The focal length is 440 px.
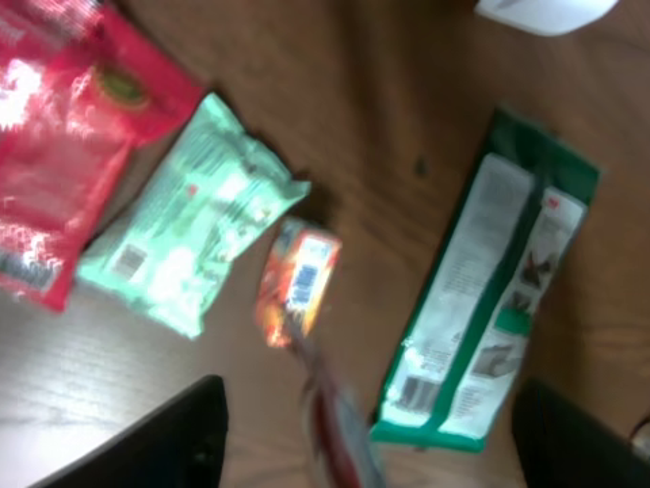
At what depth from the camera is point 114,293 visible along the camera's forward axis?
0.290m

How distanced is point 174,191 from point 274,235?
7.6 cm

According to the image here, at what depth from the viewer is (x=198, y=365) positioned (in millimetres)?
319

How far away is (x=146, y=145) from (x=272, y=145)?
3.00 inches

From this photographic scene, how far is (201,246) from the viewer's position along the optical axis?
10.69 inches

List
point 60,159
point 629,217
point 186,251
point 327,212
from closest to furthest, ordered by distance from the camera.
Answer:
point 60,159 → point 186,251 → point 327,212 → point 629,217

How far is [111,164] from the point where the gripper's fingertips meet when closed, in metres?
0.204

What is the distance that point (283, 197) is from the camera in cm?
28.2

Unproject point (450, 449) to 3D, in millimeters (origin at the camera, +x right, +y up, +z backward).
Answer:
(121, -198, -413)

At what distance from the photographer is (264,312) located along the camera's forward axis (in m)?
0.287

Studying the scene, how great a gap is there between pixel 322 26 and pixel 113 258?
19.4 centimetres

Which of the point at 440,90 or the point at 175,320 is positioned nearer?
the point at 175,320

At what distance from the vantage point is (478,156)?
0.348 m

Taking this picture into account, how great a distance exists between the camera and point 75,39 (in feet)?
0.755

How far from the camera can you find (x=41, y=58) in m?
0.220

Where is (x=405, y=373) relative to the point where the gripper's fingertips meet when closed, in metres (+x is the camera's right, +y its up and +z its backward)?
(0.060, -0.076, -0.273)

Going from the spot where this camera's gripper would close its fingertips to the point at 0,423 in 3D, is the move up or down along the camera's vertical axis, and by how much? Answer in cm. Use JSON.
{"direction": "down", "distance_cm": 7.7}

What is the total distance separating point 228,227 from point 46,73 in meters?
0.116

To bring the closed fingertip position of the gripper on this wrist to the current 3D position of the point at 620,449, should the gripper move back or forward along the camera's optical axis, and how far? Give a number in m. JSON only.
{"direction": "back", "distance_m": 0.035}

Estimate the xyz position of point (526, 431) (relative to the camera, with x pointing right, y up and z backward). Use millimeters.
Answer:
(40, -37, -84)

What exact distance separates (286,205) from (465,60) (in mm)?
180

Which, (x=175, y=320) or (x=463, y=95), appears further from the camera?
(x=463, y=95)

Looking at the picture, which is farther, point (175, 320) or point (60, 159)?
point (175, 320)

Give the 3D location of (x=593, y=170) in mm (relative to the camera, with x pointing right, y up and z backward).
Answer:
(253, 70, -391)

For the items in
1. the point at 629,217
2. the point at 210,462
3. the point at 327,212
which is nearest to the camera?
the point at 210,462

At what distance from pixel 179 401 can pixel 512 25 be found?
1.193 feet

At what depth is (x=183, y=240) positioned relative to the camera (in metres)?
0.267
